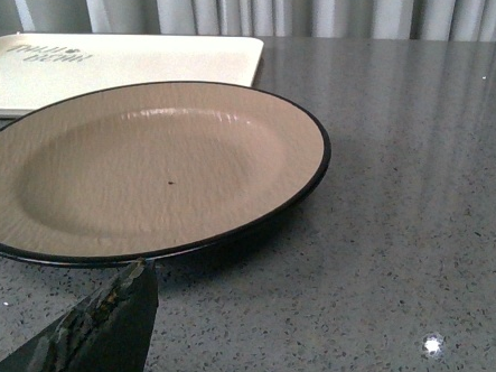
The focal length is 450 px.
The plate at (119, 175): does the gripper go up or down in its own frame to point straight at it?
down
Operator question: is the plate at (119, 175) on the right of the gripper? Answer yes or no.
no
